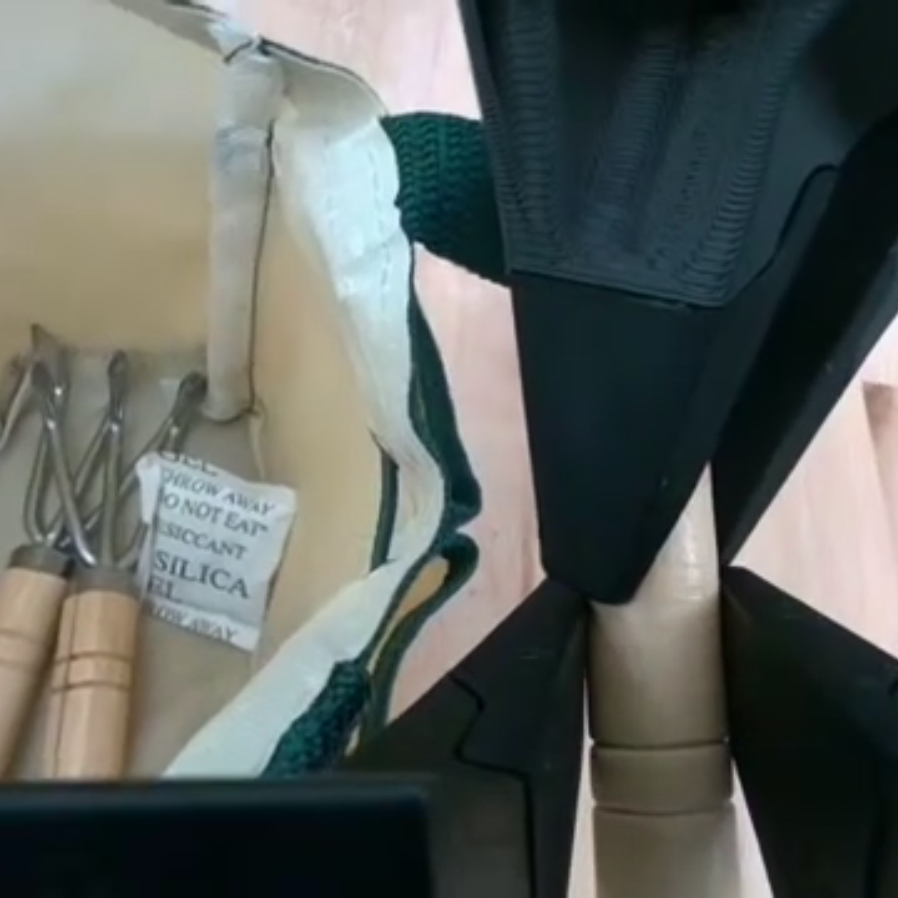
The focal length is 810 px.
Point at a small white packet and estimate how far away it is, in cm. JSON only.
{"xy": [218, 515], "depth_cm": 22.2}
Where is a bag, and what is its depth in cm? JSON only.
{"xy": [178, 195], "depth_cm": 18.1}
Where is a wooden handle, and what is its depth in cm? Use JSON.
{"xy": [1, 664], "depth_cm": 20.0}
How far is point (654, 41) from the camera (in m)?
0.08
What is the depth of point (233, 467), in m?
0.24
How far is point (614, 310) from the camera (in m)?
0.08
